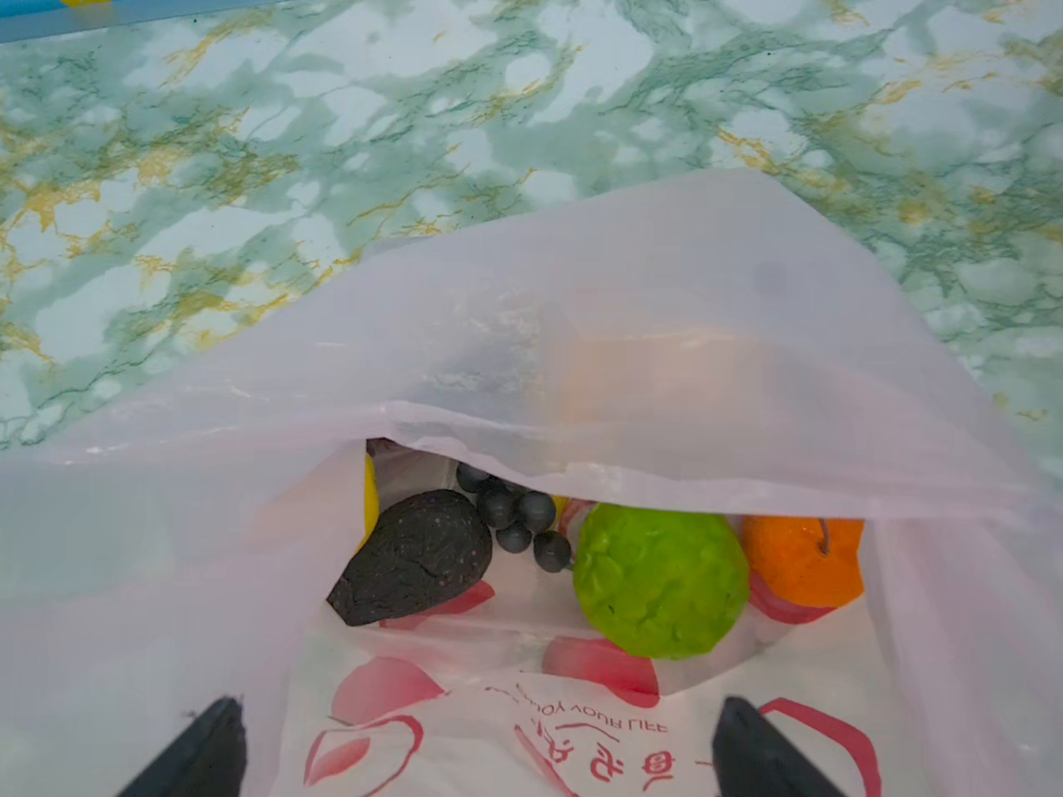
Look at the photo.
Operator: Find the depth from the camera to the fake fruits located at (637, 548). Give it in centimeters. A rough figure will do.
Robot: approx. 22 centimeters
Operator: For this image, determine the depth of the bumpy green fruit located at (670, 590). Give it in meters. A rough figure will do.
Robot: approx. 0.22 meters
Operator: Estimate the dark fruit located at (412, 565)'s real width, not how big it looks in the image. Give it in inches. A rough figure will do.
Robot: approx. 2 inches
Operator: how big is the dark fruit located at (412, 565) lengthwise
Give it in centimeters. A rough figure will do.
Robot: approx. 8 centimeters
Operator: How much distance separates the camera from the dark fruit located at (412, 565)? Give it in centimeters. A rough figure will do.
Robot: approx. 25 centimeters
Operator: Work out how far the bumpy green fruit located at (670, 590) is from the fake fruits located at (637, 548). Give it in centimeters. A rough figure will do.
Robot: approx. 2 centimeters
